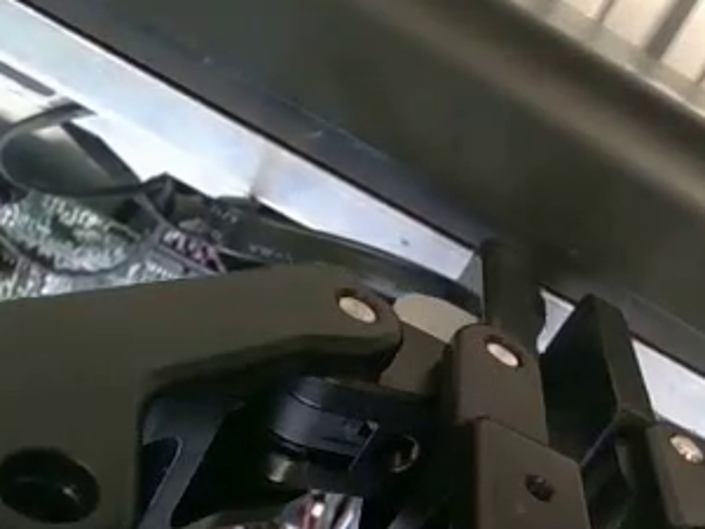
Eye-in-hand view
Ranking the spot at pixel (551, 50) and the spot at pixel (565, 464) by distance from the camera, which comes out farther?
spot at pixel (551, 50)
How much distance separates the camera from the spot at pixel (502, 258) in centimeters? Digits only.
15.4
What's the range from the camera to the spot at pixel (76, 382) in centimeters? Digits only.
8.1
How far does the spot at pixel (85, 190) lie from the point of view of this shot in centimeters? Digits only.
35.2
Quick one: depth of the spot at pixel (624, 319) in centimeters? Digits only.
16.2
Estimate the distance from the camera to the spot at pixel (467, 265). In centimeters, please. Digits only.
16.6
